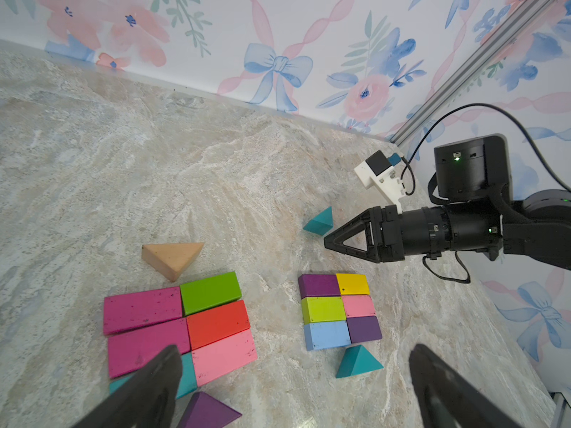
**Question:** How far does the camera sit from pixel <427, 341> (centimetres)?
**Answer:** 39.3 centimetres.

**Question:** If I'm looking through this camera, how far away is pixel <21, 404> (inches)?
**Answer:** 6.9 inches.

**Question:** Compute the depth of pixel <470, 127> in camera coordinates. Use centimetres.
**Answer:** 63.3 centimetres.

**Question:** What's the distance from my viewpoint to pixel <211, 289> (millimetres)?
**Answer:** 258 millimetres.

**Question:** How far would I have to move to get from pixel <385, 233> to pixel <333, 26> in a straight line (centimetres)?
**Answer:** 38.3 centimetres.

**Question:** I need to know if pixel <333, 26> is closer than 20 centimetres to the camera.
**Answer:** No.

